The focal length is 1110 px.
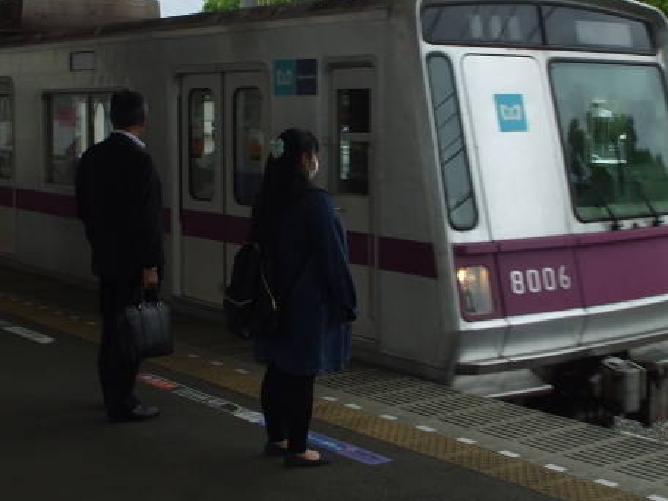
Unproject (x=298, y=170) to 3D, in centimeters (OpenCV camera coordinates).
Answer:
(-16, -37, 508)

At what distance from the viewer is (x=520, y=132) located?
21.8 ft

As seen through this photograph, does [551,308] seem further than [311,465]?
Yes

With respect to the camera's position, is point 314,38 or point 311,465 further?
point 314,38

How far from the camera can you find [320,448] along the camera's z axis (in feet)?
18.6

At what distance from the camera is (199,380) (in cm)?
710

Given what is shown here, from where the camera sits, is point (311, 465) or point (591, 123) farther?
point (591, 123)

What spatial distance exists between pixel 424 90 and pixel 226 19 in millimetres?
2431

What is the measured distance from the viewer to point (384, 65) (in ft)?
21.7

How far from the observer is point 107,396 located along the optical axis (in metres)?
6.19

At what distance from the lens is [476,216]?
21.0ft

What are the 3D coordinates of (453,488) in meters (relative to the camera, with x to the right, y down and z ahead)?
(0.54, 1.07, 5.11)

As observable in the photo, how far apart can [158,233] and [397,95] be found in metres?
1.65

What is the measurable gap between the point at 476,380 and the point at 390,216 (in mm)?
1097

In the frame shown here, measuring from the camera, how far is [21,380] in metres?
7.20

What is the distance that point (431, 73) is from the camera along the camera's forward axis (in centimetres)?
639

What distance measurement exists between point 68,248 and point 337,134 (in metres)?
4.46

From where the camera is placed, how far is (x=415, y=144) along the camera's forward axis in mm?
6423

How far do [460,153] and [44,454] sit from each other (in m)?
2.81

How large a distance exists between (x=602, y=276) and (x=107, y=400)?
3055 millimetres

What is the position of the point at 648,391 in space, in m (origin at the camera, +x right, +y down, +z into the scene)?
(1.95, 0.88, 6.99)
